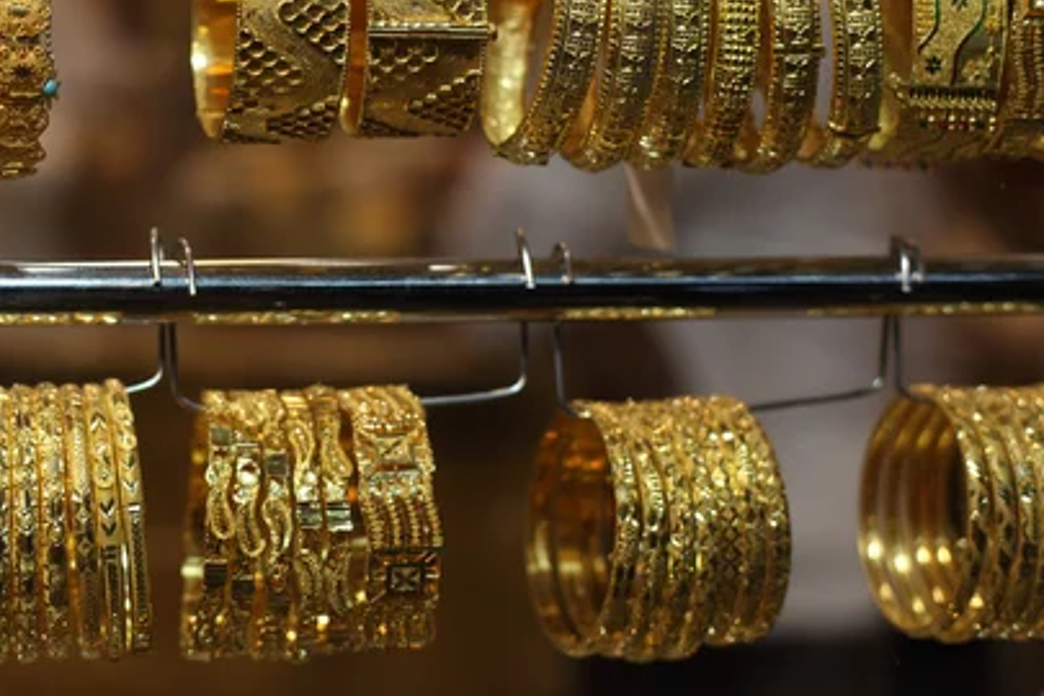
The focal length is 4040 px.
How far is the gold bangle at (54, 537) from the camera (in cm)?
95.0
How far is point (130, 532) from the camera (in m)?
0.95
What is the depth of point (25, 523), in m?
0.95
